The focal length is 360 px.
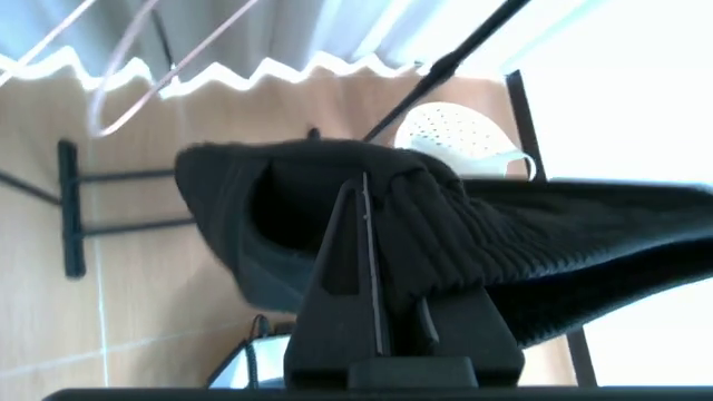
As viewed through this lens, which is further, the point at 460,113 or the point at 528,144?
the point at 528,144

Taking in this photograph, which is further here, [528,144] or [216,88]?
[528,144]

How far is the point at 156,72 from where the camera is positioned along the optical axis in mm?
1072

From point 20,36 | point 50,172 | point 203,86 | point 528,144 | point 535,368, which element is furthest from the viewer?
point 528,144

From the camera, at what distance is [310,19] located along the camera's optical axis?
1030mm

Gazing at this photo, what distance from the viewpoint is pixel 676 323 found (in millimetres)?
1174

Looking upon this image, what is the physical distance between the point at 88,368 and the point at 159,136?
2.308ft

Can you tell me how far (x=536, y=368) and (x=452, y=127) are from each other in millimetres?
1024

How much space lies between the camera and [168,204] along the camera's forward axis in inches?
44.86

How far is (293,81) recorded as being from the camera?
1.359m

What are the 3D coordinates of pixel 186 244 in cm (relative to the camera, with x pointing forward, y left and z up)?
(113.6, 52.8, -14.0)

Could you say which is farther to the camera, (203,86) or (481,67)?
(481,67)

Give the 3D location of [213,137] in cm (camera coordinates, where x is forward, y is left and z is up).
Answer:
(122.6, 47.8, 21.2)

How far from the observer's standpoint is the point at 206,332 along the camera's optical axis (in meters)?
1.105

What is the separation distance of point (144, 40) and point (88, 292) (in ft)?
2.355

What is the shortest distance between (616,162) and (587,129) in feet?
0.549

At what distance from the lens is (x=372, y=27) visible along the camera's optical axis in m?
1.160

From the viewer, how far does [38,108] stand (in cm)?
107.4

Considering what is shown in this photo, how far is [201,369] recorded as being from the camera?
1080 mm

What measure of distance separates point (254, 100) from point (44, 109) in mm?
620

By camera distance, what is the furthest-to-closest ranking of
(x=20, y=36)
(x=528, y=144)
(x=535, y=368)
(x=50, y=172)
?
(x=528, y=144) → (x=535, y=368) → (x=50, y=172) → (x=20, y=36)

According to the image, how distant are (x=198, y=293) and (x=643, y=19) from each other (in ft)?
5.480

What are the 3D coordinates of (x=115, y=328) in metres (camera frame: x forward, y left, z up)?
(1.033, 0.688, -0.369)
